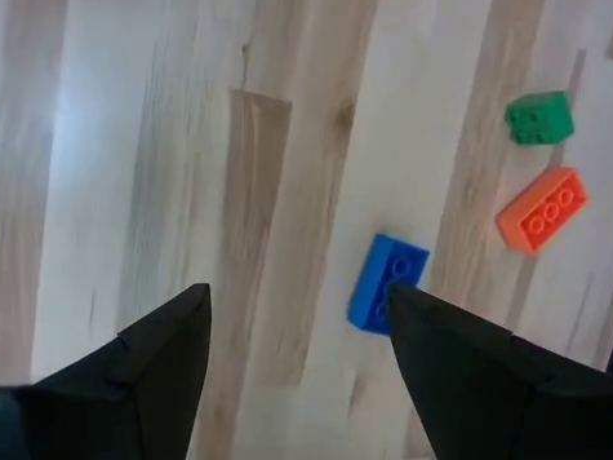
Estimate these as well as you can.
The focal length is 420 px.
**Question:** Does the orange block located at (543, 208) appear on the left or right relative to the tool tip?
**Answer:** Going by the photo, right.

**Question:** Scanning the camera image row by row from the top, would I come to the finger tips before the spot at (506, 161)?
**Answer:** No.

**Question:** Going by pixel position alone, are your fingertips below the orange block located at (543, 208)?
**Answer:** Yes.

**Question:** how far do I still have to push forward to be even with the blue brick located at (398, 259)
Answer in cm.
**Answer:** Estimated 15.5 cm.

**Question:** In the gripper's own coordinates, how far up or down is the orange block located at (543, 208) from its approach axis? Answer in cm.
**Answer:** You'd move 3.3 cm down.

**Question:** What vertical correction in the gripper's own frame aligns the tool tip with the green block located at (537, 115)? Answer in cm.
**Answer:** Shift 3.3 cm up.

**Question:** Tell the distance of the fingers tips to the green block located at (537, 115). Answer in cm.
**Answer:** 26.7 cm, roughly.

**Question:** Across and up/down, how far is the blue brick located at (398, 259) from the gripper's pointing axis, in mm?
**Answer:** Go 80 mm to the right and 55 mm down.

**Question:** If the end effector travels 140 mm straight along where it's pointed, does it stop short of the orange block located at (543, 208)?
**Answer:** Yes.

